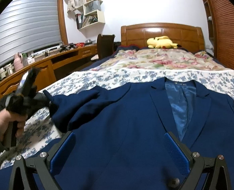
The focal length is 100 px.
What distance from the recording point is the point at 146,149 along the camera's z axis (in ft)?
0.536

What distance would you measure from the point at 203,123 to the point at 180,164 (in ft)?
0.616

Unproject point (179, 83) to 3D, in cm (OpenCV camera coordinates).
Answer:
(25.5, -5.2, 37.8)

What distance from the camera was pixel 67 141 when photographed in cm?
8.7

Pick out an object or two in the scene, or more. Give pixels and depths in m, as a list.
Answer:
- dark navy blue suit jacket (120, 122): 0.230 m
- yellow plush toy (160, 41): 1.258 m
- wooden headboard (162, 32): 1.331 m

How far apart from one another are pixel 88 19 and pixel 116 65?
1.560 m

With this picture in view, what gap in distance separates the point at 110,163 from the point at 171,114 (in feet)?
0.616

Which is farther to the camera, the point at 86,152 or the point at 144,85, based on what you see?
the point at 144,85

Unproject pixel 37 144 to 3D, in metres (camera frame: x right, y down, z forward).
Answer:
(-0.218, 0.127, 0.197)

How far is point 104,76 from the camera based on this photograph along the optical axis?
583 millimetres

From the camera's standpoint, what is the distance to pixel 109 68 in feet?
2.491

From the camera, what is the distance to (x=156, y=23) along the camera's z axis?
133.5cm

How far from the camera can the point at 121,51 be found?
1409 millimetres

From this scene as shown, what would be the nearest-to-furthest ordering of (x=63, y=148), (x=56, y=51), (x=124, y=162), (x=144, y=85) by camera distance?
1. (x=63, y=148)
2. (x=124, y=162)
3. (x=144, y=85)
4. (x=56, y=51)

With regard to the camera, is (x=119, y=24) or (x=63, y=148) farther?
(x=119, y=24)

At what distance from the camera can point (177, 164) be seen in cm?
6.7

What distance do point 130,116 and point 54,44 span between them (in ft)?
6.061

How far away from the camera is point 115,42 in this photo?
5.260 feet
